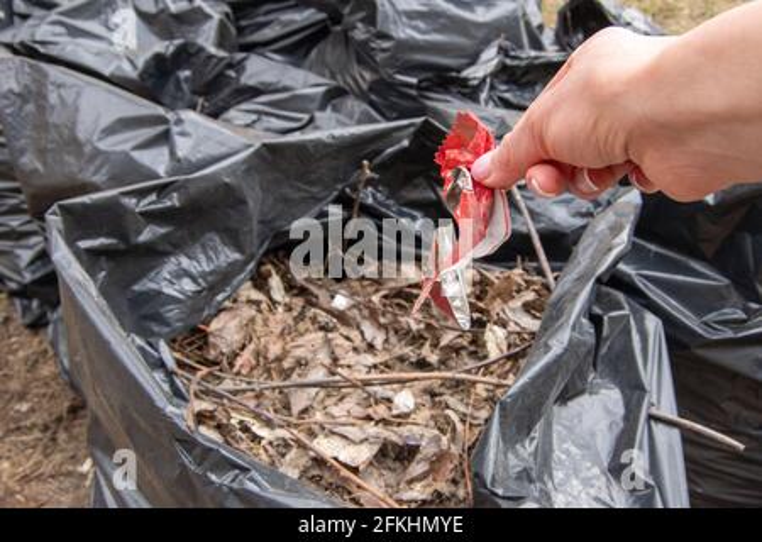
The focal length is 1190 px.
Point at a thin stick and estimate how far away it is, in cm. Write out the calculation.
Position in the image: (373, 381)
Opposite edges: (220, 388), (508, 381)
Size in pixels = √((508 − 220)² + (388 − 381)²) = 288 px
Real size ≈ 21.2 cm
Distance from the camera = focal length × real size / size in pixels = 1190 × 21.2 / 288 = 87.6 cm
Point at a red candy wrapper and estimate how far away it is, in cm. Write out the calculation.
Position in the image: (468, 215)
Opposite edges: (452, 319), (474, 116)
Size in pixels = √((474 − 452)² + (319 − 116)²) = 204 px
Real size ≈ 12.7 cm
Distance from the camera = focal length × real size / size in pixels = 1190 × 12.7 / 204 = 74.1 cm
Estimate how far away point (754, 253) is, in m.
0.937
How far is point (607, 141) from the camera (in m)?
0.661
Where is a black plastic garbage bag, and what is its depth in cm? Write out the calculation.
Position in the image: (232, 249)
Opposite edges: (65, 285), (664, 371)
Size in pixels = √((664 − 65)² + (371 − 285)²) = 605 px
Real size ≈ 45.0 cm
Distance from the camera = focal length × real size / size in pixels = 1190 × 45.0 / 605 = 88.5 cm
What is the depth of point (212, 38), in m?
1.059
